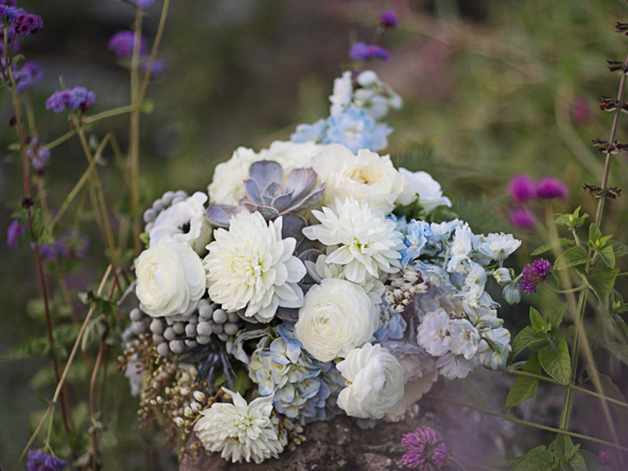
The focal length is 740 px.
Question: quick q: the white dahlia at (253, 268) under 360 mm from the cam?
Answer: No.

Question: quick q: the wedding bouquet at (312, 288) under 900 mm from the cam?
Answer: Yes.

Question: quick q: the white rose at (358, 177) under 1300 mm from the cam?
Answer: Yes.

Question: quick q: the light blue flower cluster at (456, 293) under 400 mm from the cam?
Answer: No.

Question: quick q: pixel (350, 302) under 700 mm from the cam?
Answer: Yes.

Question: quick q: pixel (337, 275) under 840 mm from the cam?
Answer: Yes.

